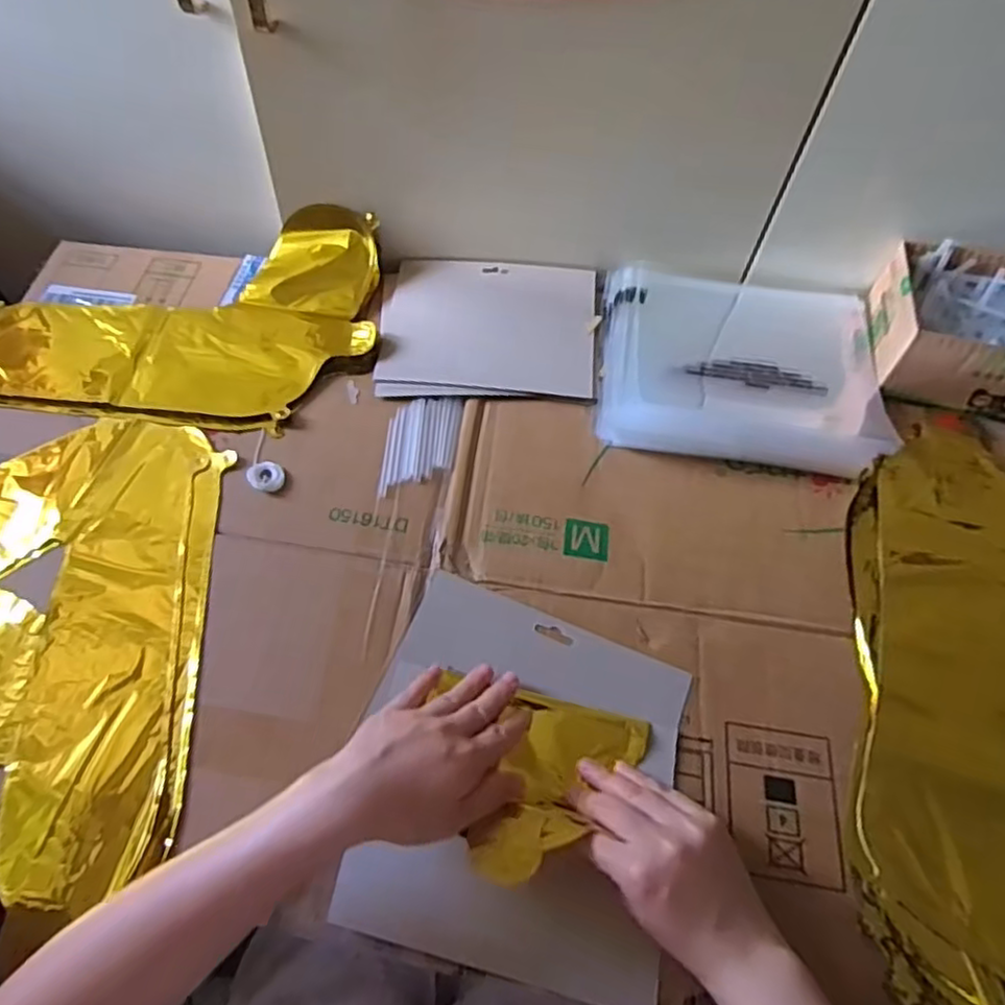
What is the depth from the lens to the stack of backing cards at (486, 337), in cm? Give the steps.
Opposite edges: (379, 324), (596, 327)
Physical size across the line of sight ≈ 20.2 cm
Apparent size = √((596 - 379)² + (327 - 324)²) = 217 px
Focal length ≈ 710 px
Distance = focal length · physical size / apparent size = 710 · 20.2 / 217 = 66.1 cm
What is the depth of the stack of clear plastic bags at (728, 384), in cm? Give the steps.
Opposite edges: (598, 396), (898, 437)
Physical size across the line of sight ≈ 26.9 cm
Apparent size = √((898 - 598)² + (437 - 396)²) = 303 px
Distance = focal length · physical size / apparent size = 710 · 26.9 / 303 = 63.0 cm
